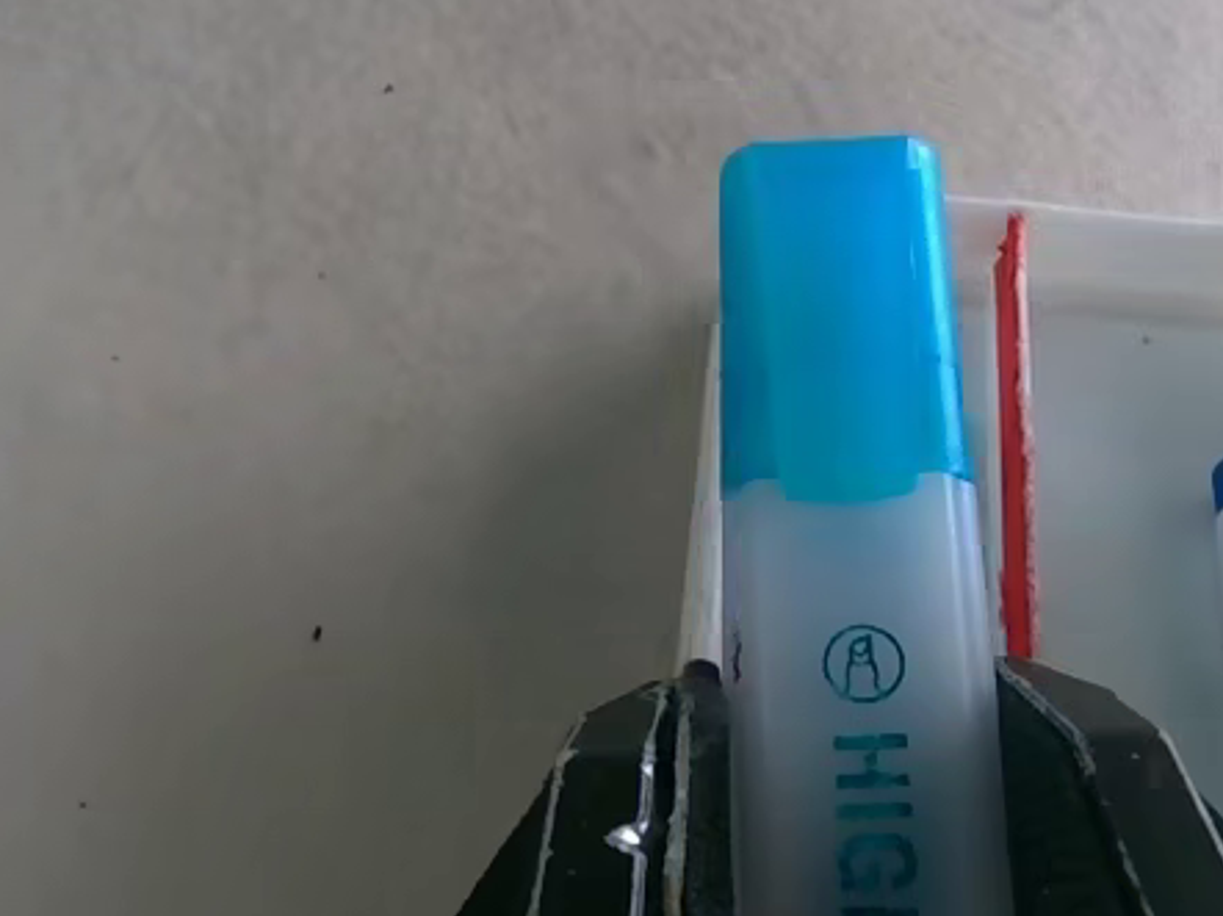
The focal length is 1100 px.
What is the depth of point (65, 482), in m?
0.14
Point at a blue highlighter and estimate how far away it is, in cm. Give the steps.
Pixel: (848, 615)
Edge pixels: (730, 708), (993, 692)
Span in pixels = √((993 − 730)² + (708 − 692)²) = 263 px
Physical span ≈ 2.1 cm
Distance = focal length × physical span ÷ span in pixels = 1100 × 2.1 ÷ 263 = 8.8 cm
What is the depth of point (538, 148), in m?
0.16
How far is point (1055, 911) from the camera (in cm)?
7.4
